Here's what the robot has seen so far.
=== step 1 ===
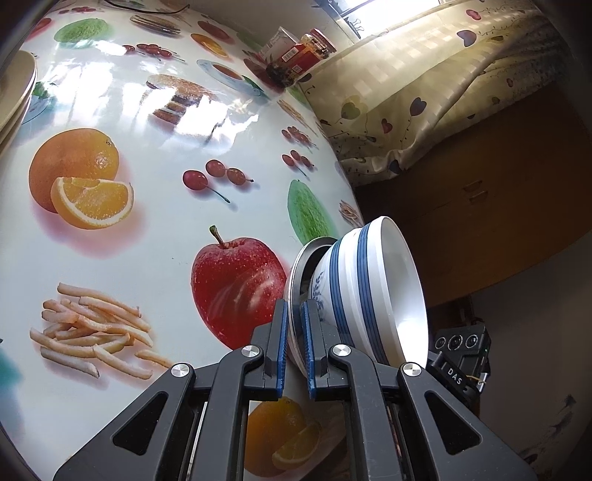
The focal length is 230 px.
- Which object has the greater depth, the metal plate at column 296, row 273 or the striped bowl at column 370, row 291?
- The metal plate
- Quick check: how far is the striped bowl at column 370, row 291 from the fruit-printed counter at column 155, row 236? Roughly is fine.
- Around 12 centimetres
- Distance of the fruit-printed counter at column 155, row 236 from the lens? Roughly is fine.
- Around 11 centimetres
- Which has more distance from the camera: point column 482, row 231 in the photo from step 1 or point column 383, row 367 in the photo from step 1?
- Point column 482, row 231 in the photo from step 1
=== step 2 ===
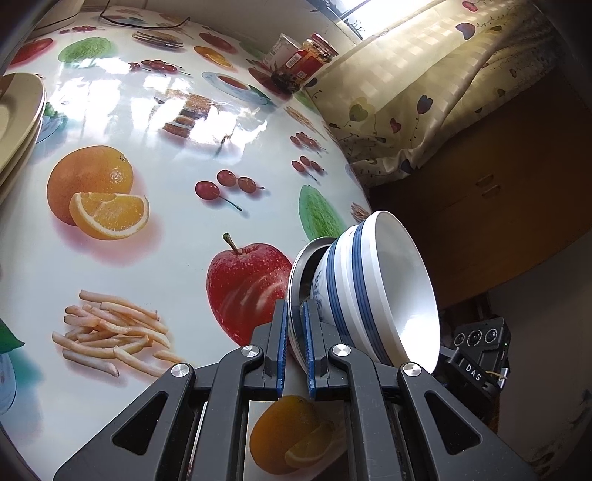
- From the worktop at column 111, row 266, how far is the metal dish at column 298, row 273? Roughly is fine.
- Around 11 centimetres
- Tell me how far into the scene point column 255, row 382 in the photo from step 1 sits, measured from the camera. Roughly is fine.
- Around 7 centimetres
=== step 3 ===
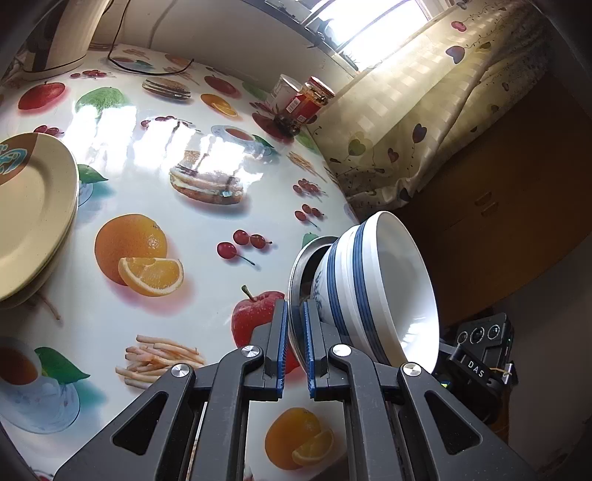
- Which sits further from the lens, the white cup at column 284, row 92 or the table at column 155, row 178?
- The white cup
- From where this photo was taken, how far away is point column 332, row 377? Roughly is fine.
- Around 7 centimetres
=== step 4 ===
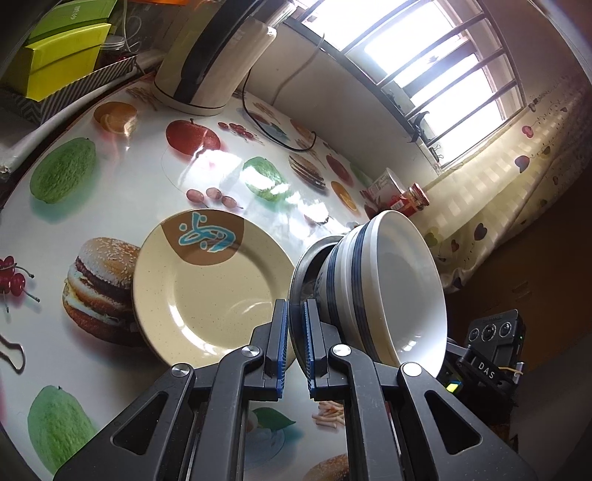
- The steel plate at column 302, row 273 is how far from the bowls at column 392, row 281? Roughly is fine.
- Around 7 centimetres
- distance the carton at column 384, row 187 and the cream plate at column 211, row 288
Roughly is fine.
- Around 54 centimetres
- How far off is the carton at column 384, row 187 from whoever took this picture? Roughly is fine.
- Around 56 centimetres
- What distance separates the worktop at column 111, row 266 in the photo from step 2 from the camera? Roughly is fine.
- Around 9 centimetres
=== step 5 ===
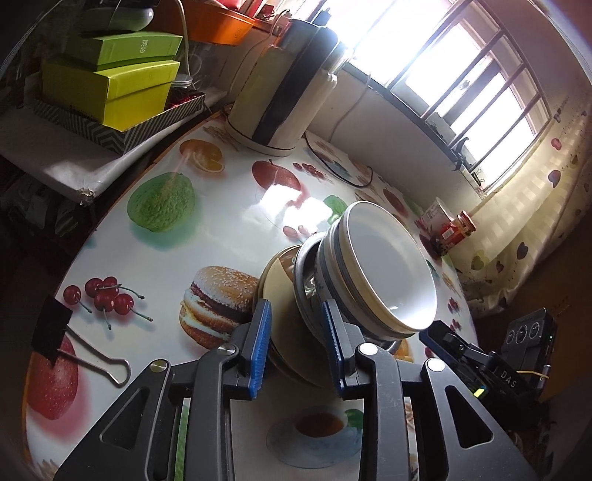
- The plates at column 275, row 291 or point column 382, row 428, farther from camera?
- The plates at column 275, row 291
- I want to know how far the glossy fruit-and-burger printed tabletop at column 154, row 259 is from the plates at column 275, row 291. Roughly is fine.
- Around 11 centimetres
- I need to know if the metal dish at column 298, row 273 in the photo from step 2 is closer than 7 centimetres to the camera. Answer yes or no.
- No
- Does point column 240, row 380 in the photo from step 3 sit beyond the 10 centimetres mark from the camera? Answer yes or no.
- No
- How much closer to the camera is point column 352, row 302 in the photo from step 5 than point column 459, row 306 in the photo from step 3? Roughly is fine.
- 68 centimetres
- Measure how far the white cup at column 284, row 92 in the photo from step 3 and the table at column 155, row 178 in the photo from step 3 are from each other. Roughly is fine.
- Around 38 centimetres
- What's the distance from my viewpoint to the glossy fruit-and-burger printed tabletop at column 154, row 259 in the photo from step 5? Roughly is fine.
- Around 18 centimetres
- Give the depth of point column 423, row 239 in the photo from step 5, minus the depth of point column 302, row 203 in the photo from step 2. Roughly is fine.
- 29 centimetres
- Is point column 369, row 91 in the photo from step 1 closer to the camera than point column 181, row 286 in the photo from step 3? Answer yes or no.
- No
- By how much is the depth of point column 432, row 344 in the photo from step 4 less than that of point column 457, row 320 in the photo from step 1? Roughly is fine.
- 88 centimetres
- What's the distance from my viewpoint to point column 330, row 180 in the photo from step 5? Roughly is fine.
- Around 43 centimetres
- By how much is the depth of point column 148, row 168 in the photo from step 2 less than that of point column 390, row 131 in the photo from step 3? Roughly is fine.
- 49 centimetres
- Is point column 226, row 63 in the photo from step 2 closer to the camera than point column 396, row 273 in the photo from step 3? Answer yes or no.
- No
